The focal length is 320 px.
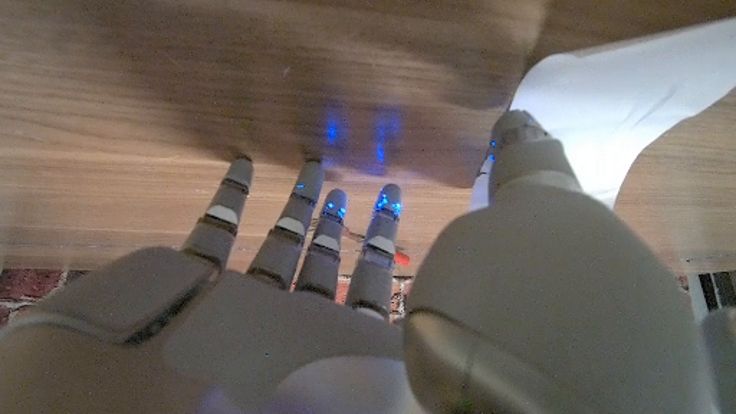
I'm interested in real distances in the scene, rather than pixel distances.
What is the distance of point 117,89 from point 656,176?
1.005 ft

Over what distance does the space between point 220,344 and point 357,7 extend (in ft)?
0.30

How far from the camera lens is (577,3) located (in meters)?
0.10

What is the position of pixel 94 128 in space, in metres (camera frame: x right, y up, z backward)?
(-0.132, 0.035, -0.145)

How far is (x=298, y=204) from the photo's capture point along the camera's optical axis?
0.13 meters

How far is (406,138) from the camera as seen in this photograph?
0.17 meters

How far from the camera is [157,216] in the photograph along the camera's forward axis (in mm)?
276

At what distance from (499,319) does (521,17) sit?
0.306 feet

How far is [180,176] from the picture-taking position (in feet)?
0.66

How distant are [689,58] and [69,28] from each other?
207 millimetres

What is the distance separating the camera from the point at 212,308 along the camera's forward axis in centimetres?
6.4

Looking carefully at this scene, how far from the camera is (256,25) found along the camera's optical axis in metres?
0.10

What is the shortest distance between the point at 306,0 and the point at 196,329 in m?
0.09

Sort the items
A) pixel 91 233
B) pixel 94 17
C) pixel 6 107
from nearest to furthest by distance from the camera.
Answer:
pixel 94 17 < pixel 6 107 < pixel 91 233

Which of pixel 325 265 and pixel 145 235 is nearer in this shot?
pixel 325 265

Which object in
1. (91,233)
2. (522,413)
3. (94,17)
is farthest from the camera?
(91,233)

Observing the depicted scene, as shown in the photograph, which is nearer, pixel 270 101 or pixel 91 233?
pixel 270 101

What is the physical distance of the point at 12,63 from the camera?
0.347 feet

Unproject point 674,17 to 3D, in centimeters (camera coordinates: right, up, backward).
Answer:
(9.3, 5.3, -10.8)

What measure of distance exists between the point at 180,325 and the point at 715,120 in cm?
23.1

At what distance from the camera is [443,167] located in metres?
0.20

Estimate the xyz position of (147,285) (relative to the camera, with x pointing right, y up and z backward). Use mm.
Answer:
(-46, -15, -63)

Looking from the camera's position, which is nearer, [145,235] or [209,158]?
[209,158]
